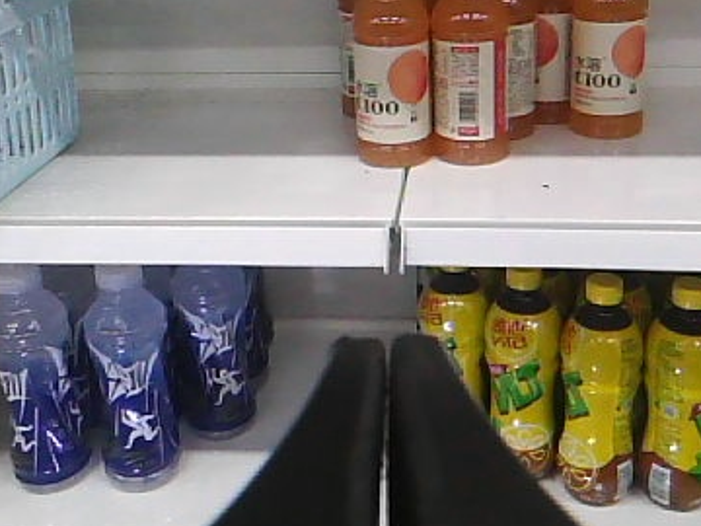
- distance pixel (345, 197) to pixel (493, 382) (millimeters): 238
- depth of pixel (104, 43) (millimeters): 1035
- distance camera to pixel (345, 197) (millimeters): 750
